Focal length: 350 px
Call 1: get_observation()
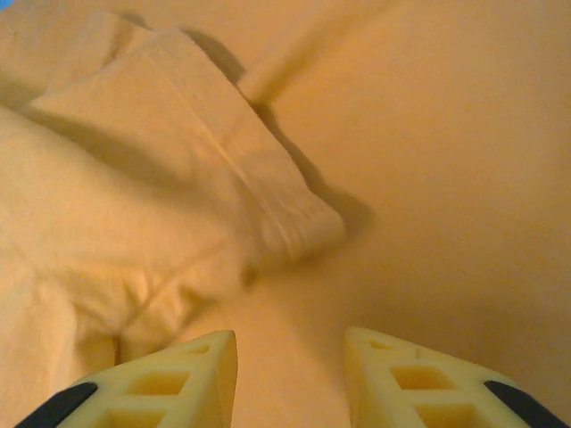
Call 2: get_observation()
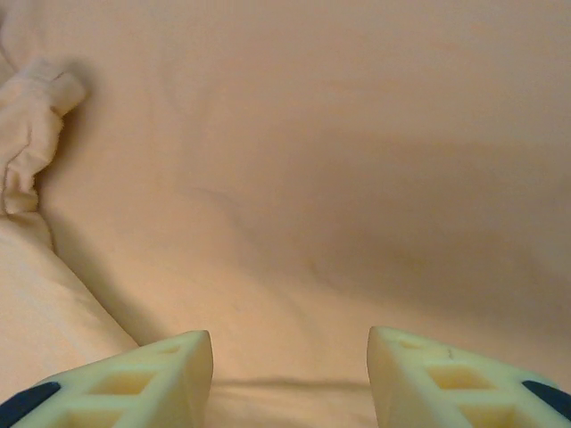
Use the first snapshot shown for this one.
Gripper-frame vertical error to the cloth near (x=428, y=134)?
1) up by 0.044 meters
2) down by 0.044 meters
1)
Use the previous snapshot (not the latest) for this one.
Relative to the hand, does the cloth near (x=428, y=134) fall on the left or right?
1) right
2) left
1)
